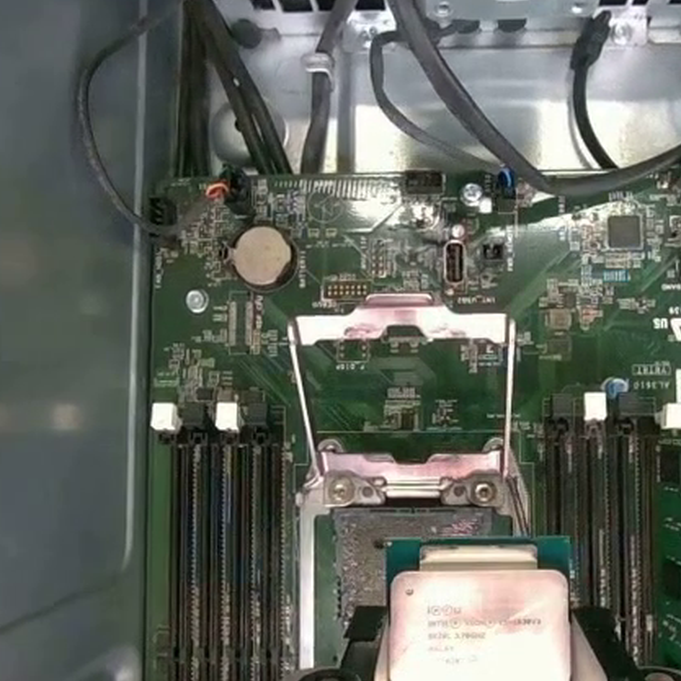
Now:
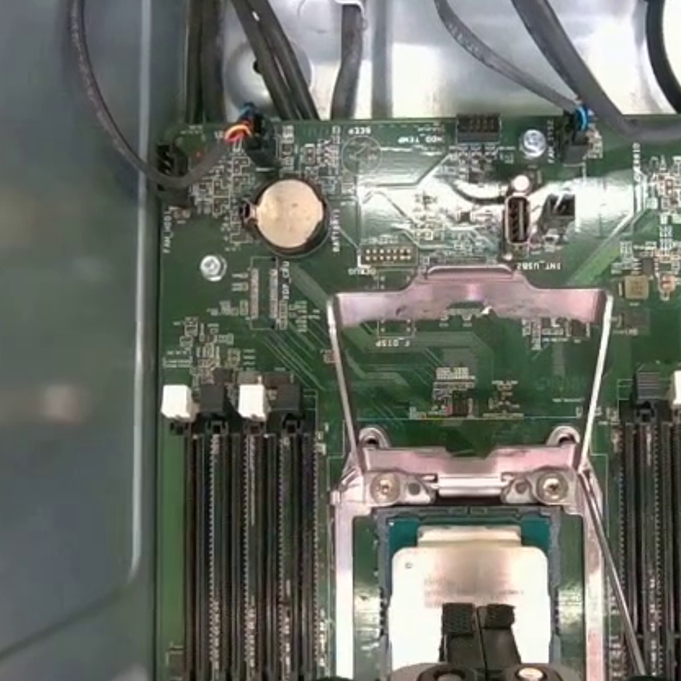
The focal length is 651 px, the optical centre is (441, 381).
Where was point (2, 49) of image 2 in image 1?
[22, 136]
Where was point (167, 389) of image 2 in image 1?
[156, 406]
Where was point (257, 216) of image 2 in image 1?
[234, 257]
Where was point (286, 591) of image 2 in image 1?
[257, 580]
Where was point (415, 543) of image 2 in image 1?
[367, 538]
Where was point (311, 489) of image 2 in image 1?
[279, 491]
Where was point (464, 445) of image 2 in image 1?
[410, 453]
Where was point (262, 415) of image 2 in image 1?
[235, 428]
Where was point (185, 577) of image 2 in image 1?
[170, 567]
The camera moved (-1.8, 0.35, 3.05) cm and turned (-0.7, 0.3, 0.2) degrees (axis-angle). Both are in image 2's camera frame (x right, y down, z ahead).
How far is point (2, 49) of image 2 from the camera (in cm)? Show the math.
Same point in image 1: (22, 136)
Lens distortion: too large to triangulate
Depth by eye ≈ 12.9 cm
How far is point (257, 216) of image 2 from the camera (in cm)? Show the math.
Same point in image 1: (234, 257)
Lens distortion: small
Without the rotation = (234, 257) rotated by (0.7, -0.3, -0.2) degrees = (229, 249)
Disparity in y = 249 − 216 = 33 px
Pixels from centre = 249 − 381 = -132 px
Depth = (focal length × move down − pixels from centre × move ahead) ÷ disparity = (651 × 0.35 − (-132) × 3.05) ÷ 33 = (227.85 − (-402.6)) ÷ 33 = 630.45 ÷ 33 = 19.1 cm
